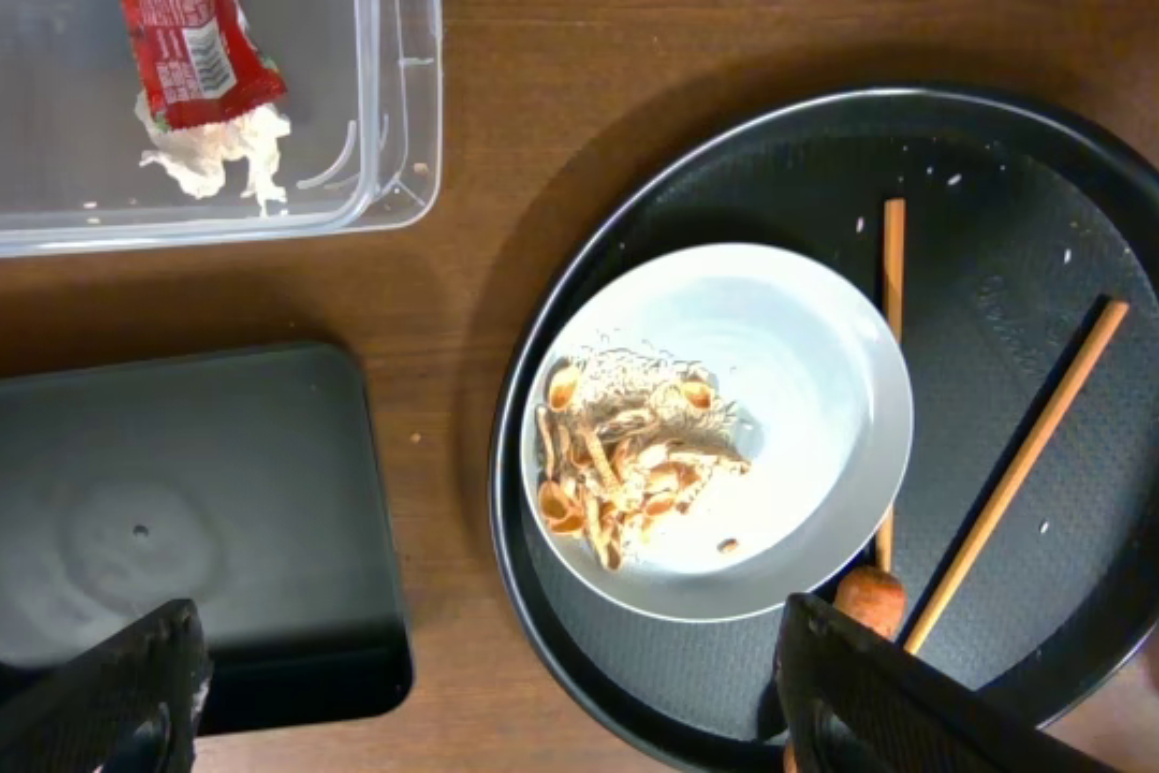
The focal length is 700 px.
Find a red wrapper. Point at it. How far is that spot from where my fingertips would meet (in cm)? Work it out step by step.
Where the fingertips would meet: at (490, 635), depth ≈ 9.5 cm
Red wrapper: at (211, 78), depth ≈ 26.8 cm
Forward = object depth - fingertip depth = 26.8 - 9.5 = 17.3 cm
Right of the fingertips ≈ -11.0 cm
Down from the fingertips ≈ -15.4 cm
Total distance = √(forward² + right² + down²) = √(17.3² + (-11.0)² + (-15.4)²) = 25.6 cm
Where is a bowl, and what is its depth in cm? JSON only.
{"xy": [741, 310], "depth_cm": 32.7}
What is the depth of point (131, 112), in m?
0.307
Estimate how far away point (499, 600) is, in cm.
36.8
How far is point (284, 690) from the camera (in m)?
0.360
